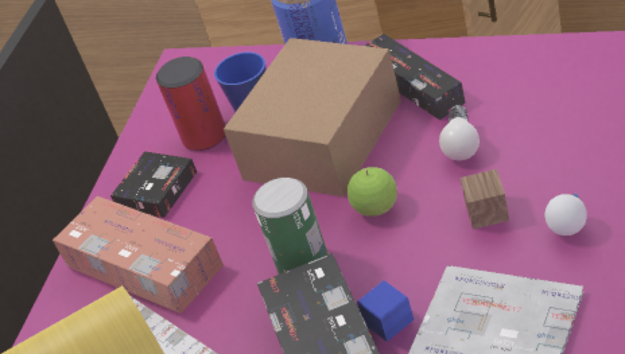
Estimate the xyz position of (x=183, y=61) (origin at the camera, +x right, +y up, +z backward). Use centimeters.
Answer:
(-17.5, 15.8, -159.8)

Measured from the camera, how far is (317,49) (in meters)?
1.60

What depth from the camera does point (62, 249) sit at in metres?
1.50

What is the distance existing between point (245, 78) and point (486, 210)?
18.13 inches

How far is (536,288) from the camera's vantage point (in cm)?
130.4

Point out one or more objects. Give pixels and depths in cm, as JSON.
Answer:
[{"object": "box", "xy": [139, 253], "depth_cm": 144.1}]

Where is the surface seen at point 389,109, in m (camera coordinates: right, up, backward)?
(0.107, 0.093, -1.593)

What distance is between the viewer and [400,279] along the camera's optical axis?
4.520 ft

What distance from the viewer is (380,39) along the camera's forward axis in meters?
1.68

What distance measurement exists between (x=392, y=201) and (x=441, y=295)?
162 mm

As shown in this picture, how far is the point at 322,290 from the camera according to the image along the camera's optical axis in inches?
51.61

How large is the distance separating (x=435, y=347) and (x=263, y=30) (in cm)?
138.3

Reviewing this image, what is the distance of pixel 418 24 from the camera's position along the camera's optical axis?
2.85 metres

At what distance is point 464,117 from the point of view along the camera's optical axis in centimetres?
151.4
